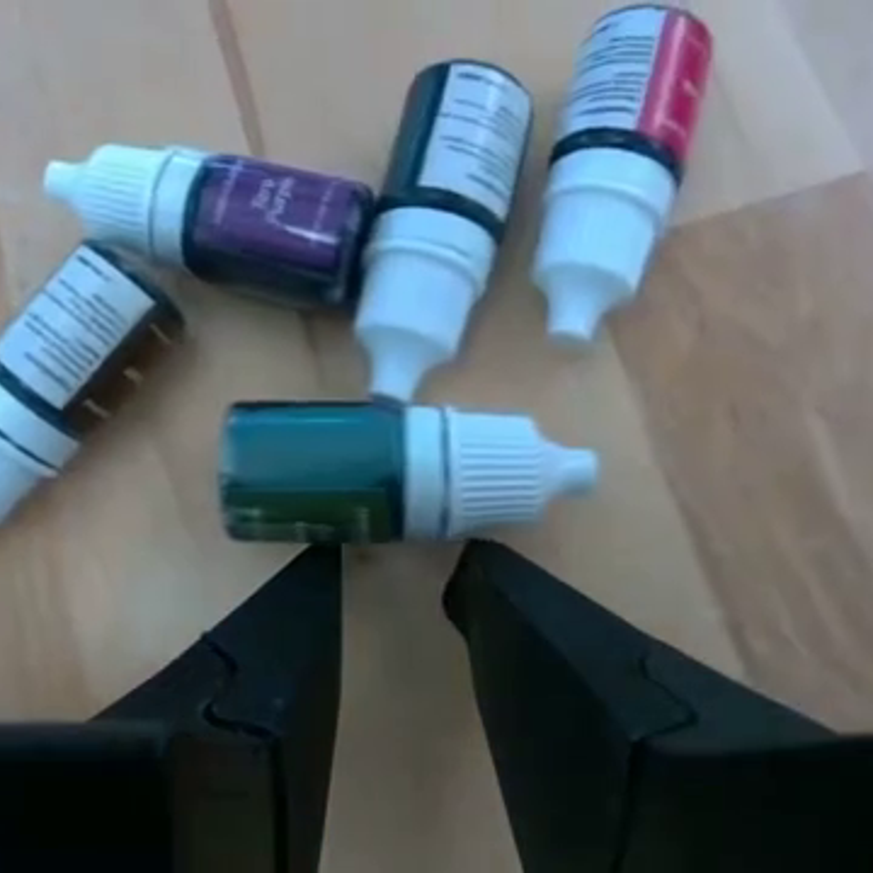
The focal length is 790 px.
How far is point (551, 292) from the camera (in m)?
0.107
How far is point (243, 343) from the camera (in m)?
0.119
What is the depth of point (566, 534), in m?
0.111
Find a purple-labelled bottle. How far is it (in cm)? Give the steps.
Position in the image: (255, 221)
Edges: (193, 273), (219, 155)
Apparent span = √((219 − 193)² + (273 − 155)²) = 121 px
True span ≈ 1.6 cm
Distance from the camera = focal length × true span / apparent span = 790 × 1.6 / 121 = 10.4 cm
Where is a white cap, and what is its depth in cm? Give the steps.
Position in the image: (612, 190)
Edges: (572, 345), (621, 150)
Apparent span = √((621 − 572)² + (345 − 150)²) = 201 px
True span ≈ 2.6 cm
Distance from the camera = focal length × true span / apparent span = 790 × 2.6 / 201 = 10.2 cm
